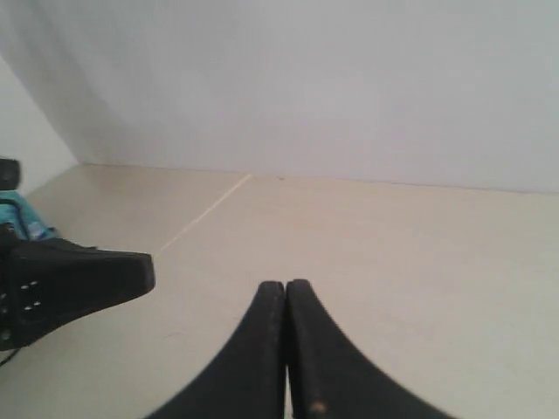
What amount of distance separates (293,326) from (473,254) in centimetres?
57.3

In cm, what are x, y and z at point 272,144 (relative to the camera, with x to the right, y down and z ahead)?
(-1.2, -11.3, 100.5)

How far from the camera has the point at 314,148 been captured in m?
0.91

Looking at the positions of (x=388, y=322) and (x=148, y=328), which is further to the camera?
(x=148, y=328)

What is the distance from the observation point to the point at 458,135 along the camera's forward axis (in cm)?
66.6

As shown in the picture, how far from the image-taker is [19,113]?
1.97m

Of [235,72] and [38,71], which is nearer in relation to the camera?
[235,72]

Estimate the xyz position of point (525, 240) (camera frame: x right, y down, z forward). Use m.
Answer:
(0.327, 0.063, 0.576)

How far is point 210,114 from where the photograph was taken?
108.6 cm

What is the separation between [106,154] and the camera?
71.96 inches

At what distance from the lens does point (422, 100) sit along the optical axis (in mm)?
670

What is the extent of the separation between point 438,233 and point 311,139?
1.130 ft

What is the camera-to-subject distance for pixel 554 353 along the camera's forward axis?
1.427 ft

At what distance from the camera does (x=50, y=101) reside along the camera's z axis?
6.032 feet

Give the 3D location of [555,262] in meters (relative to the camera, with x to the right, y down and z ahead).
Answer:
(0.337, 0.085, 0.527)

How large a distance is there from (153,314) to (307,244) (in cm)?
31.7

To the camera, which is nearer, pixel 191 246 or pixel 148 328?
pixel 148 328

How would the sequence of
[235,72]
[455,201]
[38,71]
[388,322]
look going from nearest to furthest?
1. [388,322]
2. [455,201]
3. [235,72]
4. [38,71]

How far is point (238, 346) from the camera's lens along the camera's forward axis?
84 millimetres

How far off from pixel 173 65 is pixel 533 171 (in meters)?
0.80

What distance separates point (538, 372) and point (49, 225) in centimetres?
155.1

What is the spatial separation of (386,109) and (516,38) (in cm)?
23.3

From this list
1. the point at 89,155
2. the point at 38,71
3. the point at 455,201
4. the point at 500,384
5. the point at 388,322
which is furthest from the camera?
the point at 89,155
